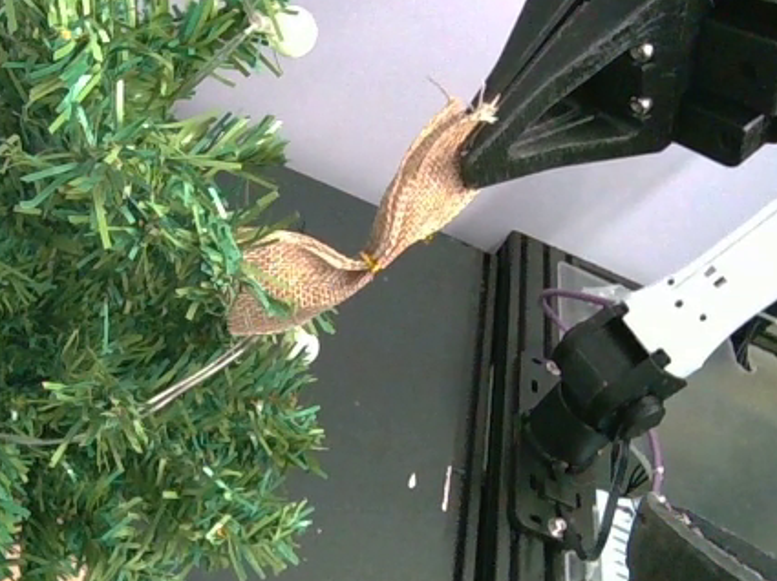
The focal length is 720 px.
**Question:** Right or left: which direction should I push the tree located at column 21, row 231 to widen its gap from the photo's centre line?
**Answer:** left

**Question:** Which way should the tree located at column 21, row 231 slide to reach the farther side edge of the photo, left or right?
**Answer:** right

